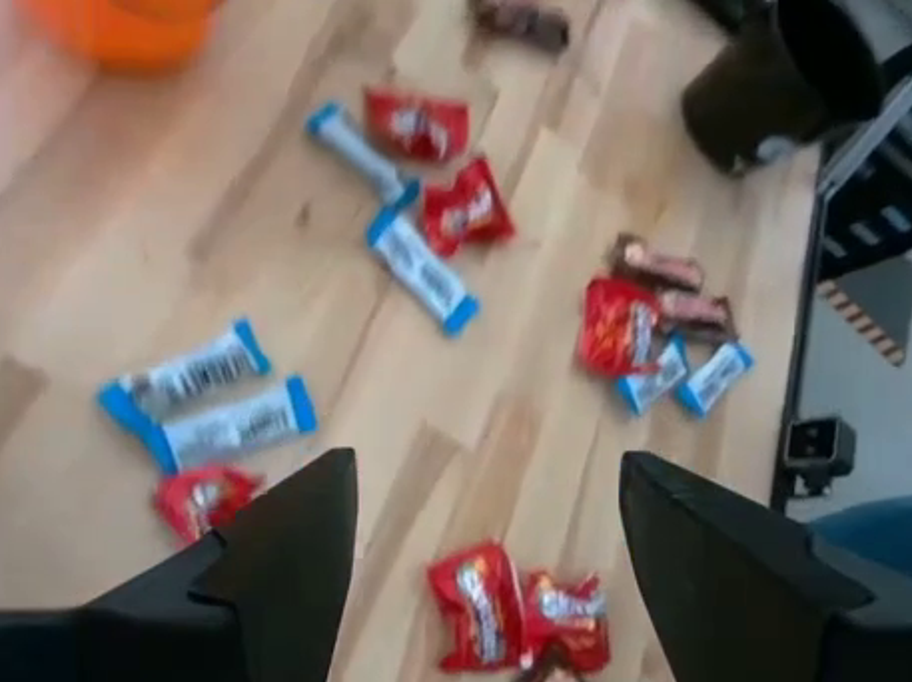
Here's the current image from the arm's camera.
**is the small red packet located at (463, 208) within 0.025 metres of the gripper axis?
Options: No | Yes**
Yes

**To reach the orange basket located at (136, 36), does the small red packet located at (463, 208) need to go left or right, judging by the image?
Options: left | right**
left

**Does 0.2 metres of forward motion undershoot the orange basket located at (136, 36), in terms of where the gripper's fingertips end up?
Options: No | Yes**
Yes

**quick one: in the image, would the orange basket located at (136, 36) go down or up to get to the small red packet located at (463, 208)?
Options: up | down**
down

